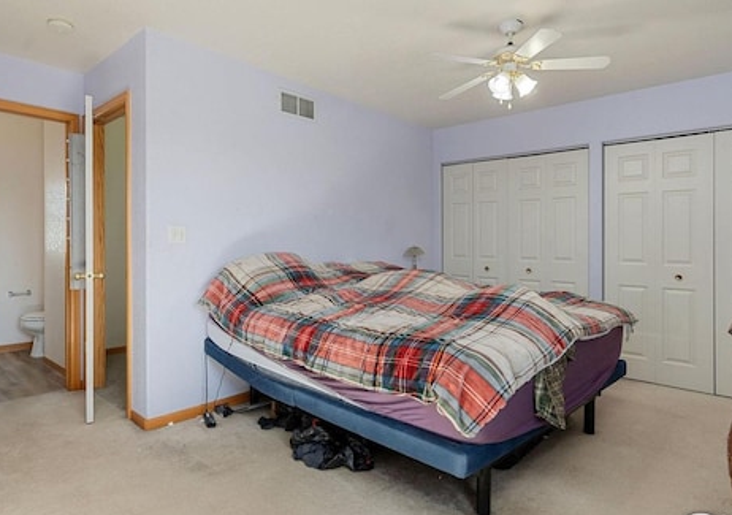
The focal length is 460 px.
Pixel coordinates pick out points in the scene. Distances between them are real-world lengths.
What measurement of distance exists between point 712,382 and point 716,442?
1.14 m

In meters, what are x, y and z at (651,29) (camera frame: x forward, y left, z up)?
(2.74, -1.70, 1.36)

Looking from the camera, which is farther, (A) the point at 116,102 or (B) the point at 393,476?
(A) the point at 116,102

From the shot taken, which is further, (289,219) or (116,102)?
(289,219)

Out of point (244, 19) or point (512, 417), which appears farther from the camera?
point (244, 19)

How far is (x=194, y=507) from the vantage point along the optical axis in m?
1.98

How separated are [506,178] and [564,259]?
3.26 feet

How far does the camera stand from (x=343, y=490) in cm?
213

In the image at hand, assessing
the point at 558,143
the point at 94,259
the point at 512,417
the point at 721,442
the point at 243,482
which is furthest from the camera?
the point at 558,143

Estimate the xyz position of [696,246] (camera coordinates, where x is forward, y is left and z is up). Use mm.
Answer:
(3636, -2595, 88)

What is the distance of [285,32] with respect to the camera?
284cm

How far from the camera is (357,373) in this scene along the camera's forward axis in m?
2.01

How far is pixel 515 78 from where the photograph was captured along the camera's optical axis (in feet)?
8.33

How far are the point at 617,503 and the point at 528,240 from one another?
111 inches

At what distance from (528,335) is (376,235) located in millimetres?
2691

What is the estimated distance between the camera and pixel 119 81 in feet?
10.1

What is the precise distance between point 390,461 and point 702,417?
2.20 metres

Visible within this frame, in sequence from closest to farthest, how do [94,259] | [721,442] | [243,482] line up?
[243,482] → [721,442] → [94,259]

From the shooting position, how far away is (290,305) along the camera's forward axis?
2.80 meters

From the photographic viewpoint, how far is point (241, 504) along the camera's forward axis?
2004 millimetres

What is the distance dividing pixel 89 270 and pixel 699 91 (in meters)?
4.59

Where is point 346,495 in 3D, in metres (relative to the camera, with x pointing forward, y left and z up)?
(2.09, 0.09, -1.08)

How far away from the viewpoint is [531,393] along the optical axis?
196 cm
